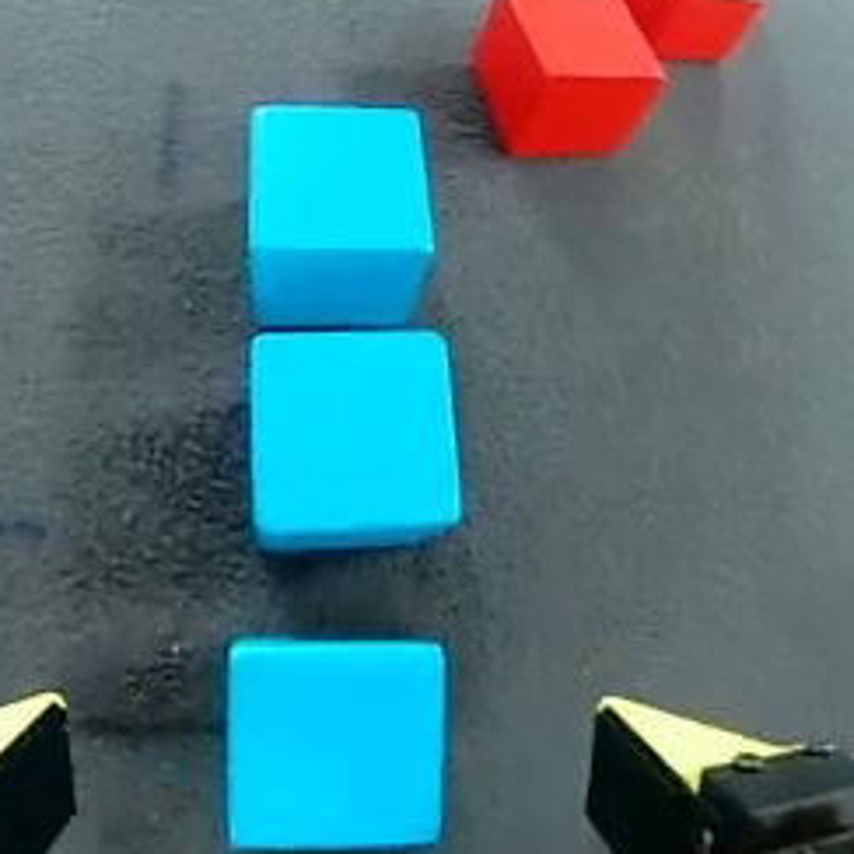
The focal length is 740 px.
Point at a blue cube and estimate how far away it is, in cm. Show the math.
Location: (337, 176)
Endpoints: (250, 217), (428, 217)
Apparent span = 428 − 250 = 178 px
Physical span ≈ 3.0 cm
Distance from the camera = focal length × physical span ÷ apparent span = 740 × 3.0 ÷ 178 = 12.5 cm
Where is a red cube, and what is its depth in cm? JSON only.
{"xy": [568, 71], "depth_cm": 13.1}
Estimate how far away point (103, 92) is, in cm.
15.6
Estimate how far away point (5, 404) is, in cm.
13.7
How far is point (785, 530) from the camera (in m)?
0.142
